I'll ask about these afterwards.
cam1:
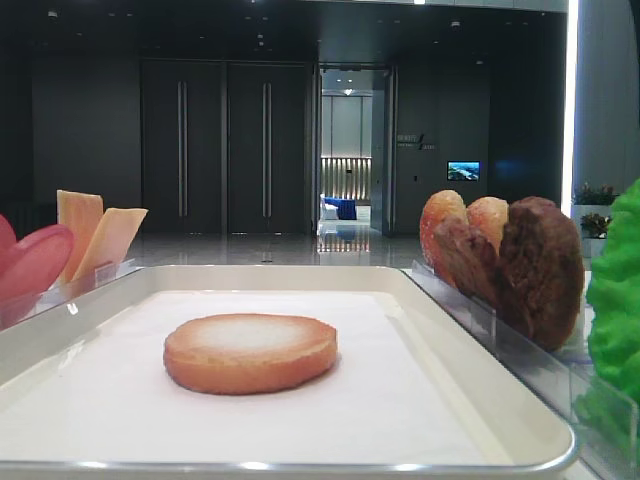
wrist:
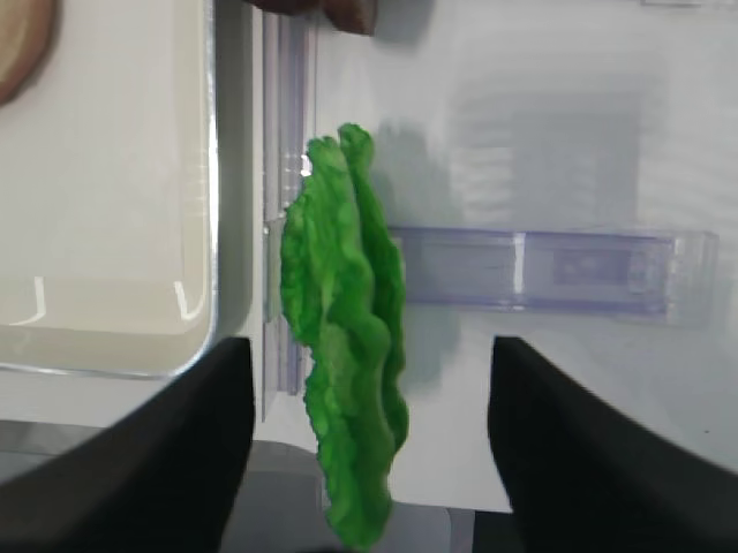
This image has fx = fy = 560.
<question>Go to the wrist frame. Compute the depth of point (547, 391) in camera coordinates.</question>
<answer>93 mm</answer>
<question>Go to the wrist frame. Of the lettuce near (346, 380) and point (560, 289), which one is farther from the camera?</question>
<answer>point (560, 289)</answer>
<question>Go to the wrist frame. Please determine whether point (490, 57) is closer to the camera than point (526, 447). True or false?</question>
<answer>false</answer>
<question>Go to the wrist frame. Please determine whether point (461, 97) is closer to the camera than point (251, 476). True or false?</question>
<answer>true</answer>
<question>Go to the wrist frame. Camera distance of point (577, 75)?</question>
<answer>225 mm</answer>
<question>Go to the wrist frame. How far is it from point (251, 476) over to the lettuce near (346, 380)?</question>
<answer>148 mm</answer>
